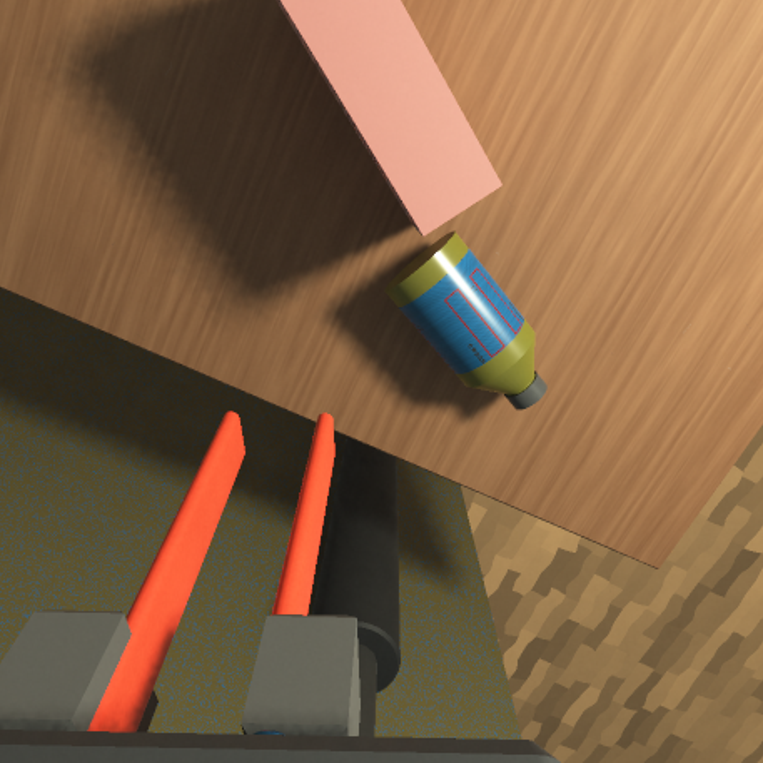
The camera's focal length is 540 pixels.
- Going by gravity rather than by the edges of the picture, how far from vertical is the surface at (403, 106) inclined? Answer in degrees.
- 90°
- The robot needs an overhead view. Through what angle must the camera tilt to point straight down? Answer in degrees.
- 19°
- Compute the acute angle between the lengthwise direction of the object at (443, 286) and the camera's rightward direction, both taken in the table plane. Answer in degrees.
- 49°
